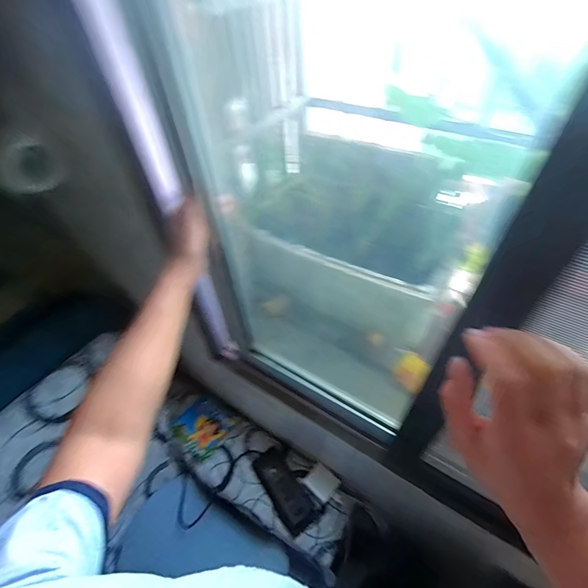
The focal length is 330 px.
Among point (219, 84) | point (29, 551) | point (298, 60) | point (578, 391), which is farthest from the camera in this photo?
point (298, 60)

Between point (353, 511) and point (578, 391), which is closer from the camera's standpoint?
point (578, 391)

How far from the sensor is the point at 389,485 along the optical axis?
0.754m

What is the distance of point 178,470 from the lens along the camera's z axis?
85.6 cm

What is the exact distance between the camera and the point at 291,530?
0.732m

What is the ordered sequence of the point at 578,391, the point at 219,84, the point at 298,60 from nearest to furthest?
the point at 578,391 → the point at 219,84 → the point at 298,60

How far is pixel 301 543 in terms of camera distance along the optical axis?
716 millimetres

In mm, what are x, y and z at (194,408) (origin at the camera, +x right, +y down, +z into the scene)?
(-281, 324, 919)

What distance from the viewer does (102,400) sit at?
13.44 inches

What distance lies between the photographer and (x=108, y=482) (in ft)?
0.985

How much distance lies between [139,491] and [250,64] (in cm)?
105.0

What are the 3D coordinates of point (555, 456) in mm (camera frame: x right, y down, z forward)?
(148, 92, 185)

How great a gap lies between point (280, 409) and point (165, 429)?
12.02 inches

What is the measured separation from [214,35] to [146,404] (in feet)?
2.127

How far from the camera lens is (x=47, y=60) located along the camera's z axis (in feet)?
1.437

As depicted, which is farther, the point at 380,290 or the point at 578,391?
the point at 380,290

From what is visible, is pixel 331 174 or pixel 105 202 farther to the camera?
pixel 331 174

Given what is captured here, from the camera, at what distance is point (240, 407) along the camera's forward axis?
0.875 meters

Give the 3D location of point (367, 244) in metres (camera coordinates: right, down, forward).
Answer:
(0.166, -0.113, 0.736)

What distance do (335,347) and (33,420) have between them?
2.128 ft

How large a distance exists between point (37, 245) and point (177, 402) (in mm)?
525

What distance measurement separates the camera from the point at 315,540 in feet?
2.346

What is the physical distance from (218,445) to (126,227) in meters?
0.584
